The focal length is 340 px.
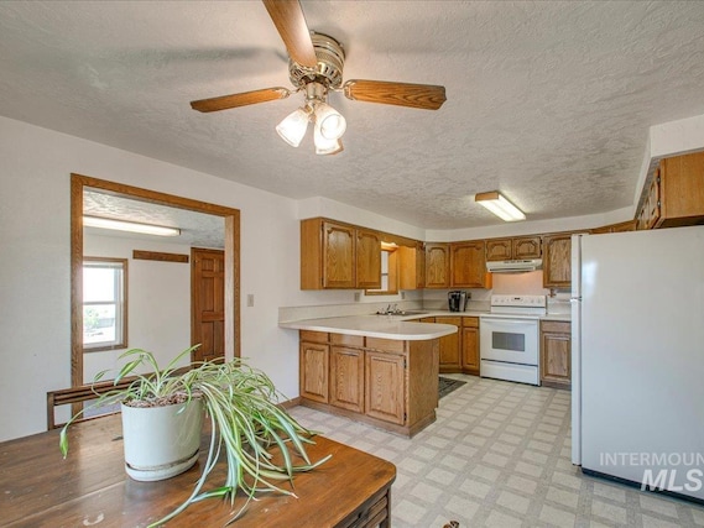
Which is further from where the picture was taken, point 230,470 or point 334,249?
point 334,249

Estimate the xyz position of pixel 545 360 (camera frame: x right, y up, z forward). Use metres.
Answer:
(2.50, -1.25, 4.41)

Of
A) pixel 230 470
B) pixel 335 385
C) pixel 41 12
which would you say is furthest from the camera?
pixel 335 385

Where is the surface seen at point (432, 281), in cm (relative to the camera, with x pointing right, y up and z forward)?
(134, -29, 569)

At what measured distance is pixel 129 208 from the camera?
142 inches

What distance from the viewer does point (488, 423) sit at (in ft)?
10.6

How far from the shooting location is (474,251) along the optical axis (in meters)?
5.41

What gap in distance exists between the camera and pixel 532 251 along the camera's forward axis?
4.86 metres

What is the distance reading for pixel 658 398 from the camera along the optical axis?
2.09 meters

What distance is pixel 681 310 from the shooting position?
6.74ft

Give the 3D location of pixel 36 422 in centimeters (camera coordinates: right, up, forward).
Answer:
(-185, -93, 204)

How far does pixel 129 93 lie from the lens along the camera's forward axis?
1712 millimetres

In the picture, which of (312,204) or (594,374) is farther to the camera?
(312,204)

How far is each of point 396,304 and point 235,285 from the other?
3.02 metres

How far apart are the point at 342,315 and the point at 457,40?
3557mm

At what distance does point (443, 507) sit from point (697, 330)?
1832mm

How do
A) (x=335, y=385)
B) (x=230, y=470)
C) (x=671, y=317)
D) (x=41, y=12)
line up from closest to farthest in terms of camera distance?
(x=230, y=470) → (x=41, y=12) → (x=671, y=317) → (x=335, y=385)

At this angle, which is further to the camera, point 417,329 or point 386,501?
point 417,329

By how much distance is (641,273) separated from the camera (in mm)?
2174

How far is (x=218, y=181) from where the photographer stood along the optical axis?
3071mm

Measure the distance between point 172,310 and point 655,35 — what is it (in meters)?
6.16

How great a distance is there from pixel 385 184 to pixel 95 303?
181 inches

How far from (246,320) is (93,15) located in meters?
2.48
